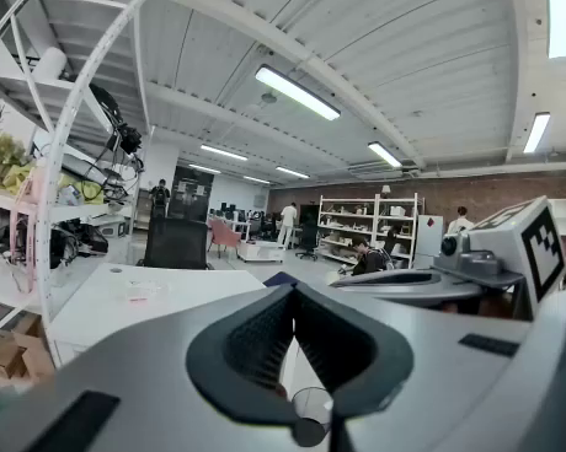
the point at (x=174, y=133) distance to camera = 13.6 ft.
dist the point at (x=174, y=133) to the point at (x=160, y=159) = 3.8 ft.
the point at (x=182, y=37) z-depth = 4.3 ft.
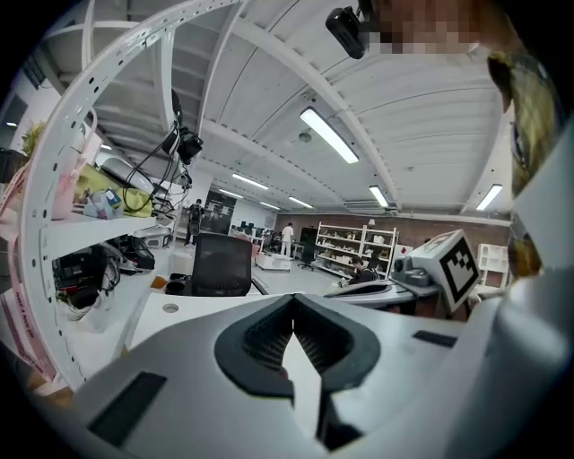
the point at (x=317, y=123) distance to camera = 4.8 ft.
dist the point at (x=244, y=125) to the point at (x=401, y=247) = 16.4 ft.
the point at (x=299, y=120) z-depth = 6.1 ft.
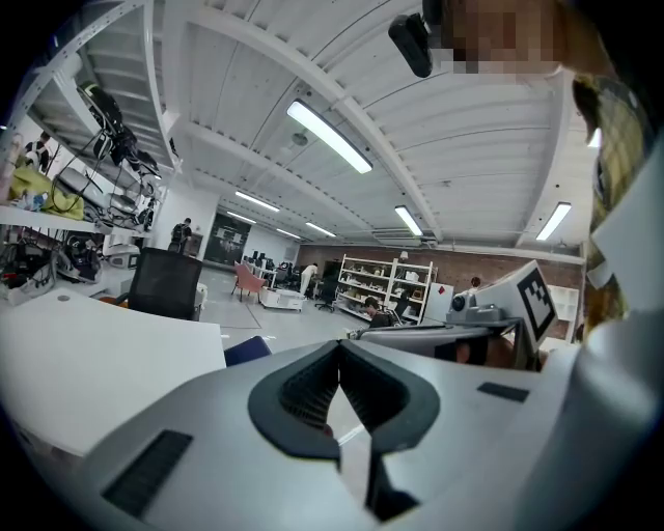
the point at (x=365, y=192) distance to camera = 9.9 ft.
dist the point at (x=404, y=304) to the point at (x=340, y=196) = 9.6 ft.
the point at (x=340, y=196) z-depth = 11.2 ft.
